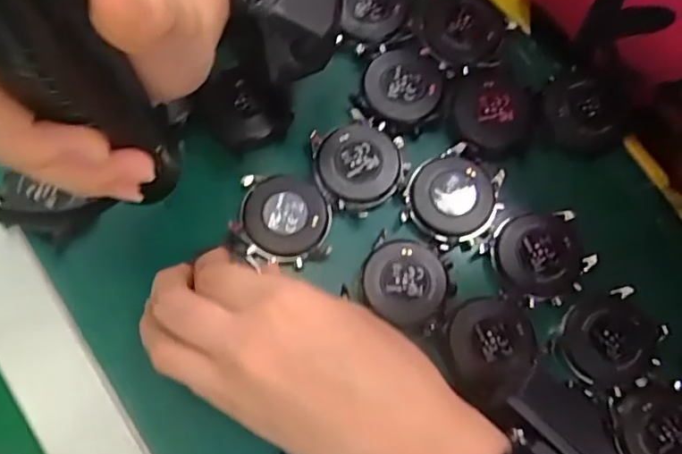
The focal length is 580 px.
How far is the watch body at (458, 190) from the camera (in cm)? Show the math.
Edges: (496, 169), (442, 250)
Actual size ≈ 5.0 cm
Size in pixels = √((496 - 442)² + (250 - 169)²) = 97 px
Distance = focal length × actual size / size in pixels = 580 × 5.0 / 97 = 29.9 cm
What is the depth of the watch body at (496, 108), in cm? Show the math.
Edges: (493, 68), (493, 159)
Actual size ≈ 4.8 cm
Size in pixels = 159 - 68 = 91 px
Distance = focal length × actual size / size in pixels = 580 × 4.8 / 91 = 30.6 cm
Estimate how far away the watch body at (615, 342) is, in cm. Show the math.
Edges: (562, 318), (651, 366)
Actual size ≈ 5.0 cm
Size in pixels = √((651 - 562)² + (366 - 318)²) = 101 px
Distance = focal length × actual size / size in pixels = 580 × 5.0 / 101 = 28.7 cm
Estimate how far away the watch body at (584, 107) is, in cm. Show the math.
Edges: (541, 114), (626, 115)
Actual size ≈ 4.5 cm
Size in pixels = √((626 - 541)² + (115 - 114)²) = 85 px
Distance = focal length × actual size / size in pixels = 580 × 4.5 / 85 = 30.7 cm
